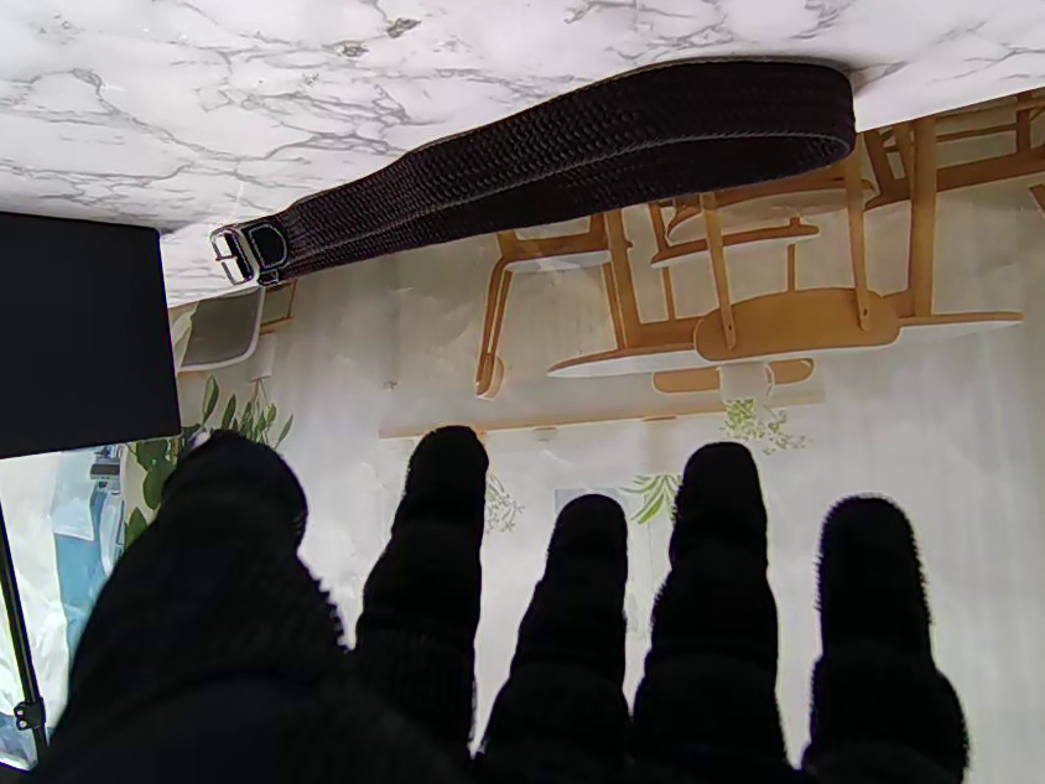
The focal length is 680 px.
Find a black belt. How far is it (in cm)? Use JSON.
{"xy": [566, 150], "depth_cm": 31.8}
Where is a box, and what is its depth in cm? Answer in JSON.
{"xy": [10, 337], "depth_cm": 40.2}
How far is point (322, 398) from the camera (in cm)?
86.5
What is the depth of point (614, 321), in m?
0.696
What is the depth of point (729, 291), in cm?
65.7
